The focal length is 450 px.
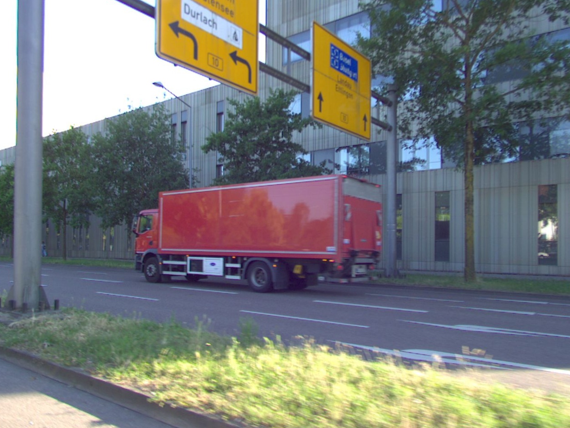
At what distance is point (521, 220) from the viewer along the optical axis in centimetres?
2225

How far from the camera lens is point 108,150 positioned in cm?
2669

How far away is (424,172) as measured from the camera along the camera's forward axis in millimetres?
25140

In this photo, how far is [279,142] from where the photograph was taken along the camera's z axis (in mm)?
22730

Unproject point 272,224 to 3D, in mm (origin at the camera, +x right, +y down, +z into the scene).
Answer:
(-376, 314, 13793)

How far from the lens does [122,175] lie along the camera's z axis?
1060 inches

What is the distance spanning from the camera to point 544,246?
21.7 meters

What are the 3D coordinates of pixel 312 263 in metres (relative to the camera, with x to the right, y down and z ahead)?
(0.83, 1.45, 13.73)

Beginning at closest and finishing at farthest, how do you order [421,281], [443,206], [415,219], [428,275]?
[415,219], [421,281], [428,275], [443,206]

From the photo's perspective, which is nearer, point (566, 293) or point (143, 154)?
point (566, 293)

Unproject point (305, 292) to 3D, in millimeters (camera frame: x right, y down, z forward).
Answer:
(615, 2340, 13793)

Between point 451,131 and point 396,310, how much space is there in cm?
962

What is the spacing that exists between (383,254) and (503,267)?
13463 millimetres

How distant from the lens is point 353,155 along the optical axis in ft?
92.9

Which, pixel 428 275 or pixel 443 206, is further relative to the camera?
pixel 443 206

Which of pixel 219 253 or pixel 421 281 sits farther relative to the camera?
pixel 421 281

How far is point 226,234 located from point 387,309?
6276 mm

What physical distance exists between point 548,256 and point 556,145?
5039 mm

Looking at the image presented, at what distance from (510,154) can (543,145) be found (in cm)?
147

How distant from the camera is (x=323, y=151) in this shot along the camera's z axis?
2909 cm

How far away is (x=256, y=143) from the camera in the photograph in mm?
25515

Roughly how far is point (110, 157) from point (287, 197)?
17326mm

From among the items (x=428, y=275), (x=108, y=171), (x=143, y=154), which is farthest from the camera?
(x=143, y=154)
